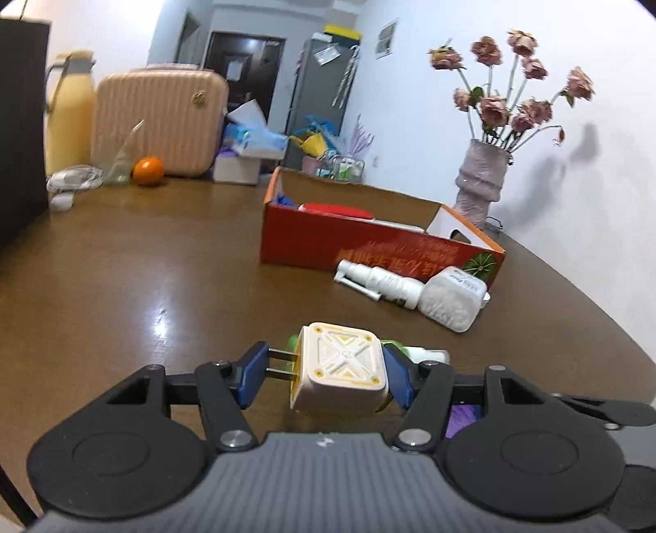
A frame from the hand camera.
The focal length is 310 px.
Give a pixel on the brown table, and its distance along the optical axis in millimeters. (144, 287), 253 millimeters
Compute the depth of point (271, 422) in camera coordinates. 171 millimeters
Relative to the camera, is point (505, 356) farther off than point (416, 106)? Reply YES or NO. NO
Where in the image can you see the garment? not in the image
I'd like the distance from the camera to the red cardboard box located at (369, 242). 342 millimeters
